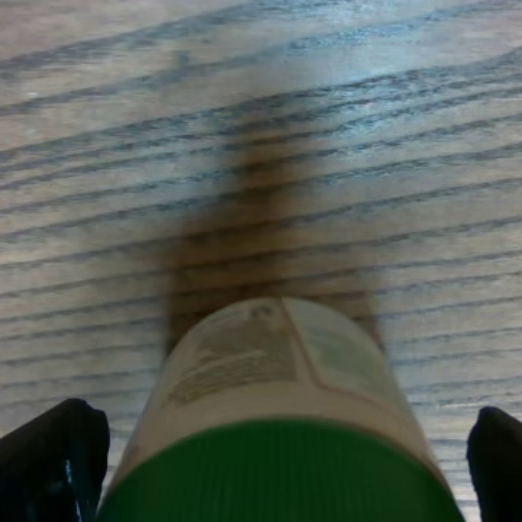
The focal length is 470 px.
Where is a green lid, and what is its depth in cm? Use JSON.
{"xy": [267, 470], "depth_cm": 7.1}
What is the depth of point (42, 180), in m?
0.123
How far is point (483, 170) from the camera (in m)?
0.124
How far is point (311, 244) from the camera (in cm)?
12.9
